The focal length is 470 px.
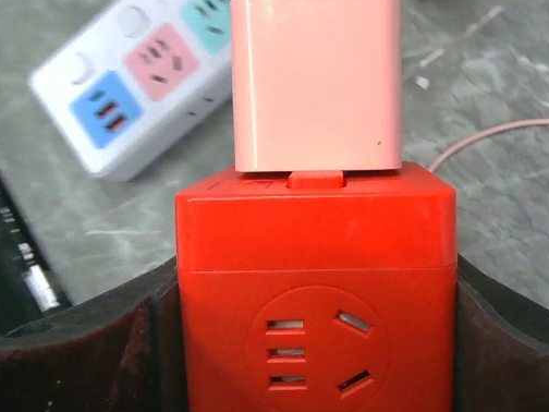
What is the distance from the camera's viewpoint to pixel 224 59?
26.3cm

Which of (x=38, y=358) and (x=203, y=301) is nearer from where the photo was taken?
(x=38, y=358)

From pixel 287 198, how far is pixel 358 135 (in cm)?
2.6

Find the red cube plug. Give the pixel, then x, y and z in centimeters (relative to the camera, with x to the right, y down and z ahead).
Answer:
(315,352), at (0.9, 3.0, 9.9)

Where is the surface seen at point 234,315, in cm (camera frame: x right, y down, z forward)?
(-0.8, 2.2, 10.0)

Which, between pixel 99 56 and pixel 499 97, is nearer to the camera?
pixel 499 97

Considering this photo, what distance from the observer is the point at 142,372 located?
0.302ft

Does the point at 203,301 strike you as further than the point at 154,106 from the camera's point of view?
No

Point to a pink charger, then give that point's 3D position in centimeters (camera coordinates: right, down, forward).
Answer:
(315, 80), at (1.0, -2.9, 10.9)

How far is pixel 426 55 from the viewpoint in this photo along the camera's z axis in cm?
25.9

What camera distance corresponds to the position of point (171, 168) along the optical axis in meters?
0.304

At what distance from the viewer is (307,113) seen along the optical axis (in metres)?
0.109

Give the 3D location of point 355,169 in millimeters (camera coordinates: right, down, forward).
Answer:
(19, -9, 109)

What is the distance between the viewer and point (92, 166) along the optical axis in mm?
284

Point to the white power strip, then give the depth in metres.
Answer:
[129, 69], 0.279 metres

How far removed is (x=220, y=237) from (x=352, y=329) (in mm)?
33

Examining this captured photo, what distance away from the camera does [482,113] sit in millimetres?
249

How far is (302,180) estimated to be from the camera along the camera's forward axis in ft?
0.333
